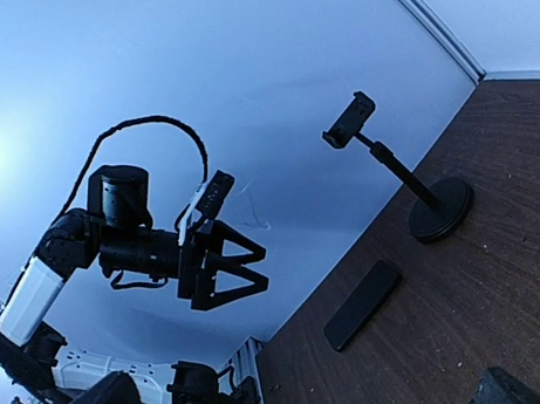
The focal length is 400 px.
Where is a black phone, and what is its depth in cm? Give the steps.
Location: (376, 287)
Opposite edges: (330, 343), (391, 267)
Span in the image = √((391 − 330)² + (343 − 267)²) = 97 px
Real span ≈ 14.5 cm
Depth = focal length × real span ÷ span in the image = 400 × 14.5 ÷ 97 = 59.8 cm
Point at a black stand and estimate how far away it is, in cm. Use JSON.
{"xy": [443, 205], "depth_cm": 55.2}
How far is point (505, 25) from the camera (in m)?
0.560
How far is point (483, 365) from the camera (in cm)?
34.3
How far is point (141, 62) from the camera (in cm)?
63.4
